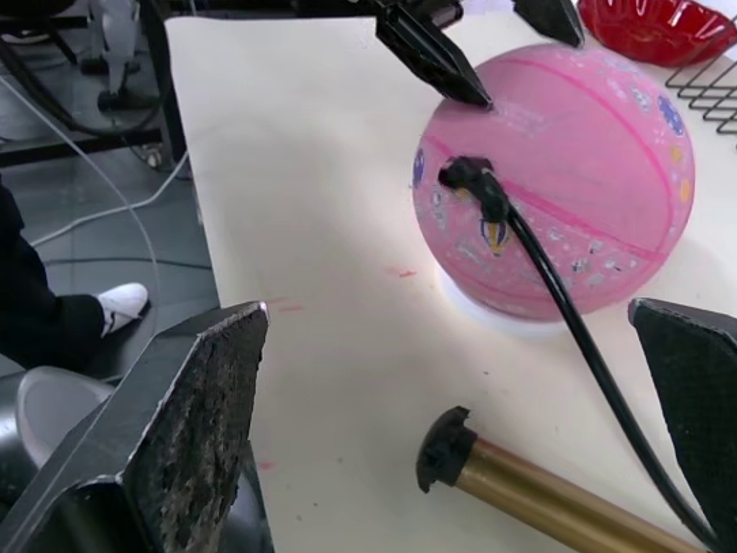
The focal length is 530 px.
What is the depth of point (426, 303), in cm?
37.6
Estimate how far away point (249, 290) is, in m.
0.37
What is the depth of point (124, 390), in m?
0.07
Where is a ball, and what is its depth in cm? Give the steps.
Position in the image: (584, 139)
Opposite edges: (453, 279), (655, 84)
Size in pixels = √((655 - 453)² + (279 - 84)²) = 281 px
Actual size ≈ 15.4 cm
Distance = focal length · actual size / size in pixels = 530 · 15.4 / 281 = 29.0 cm
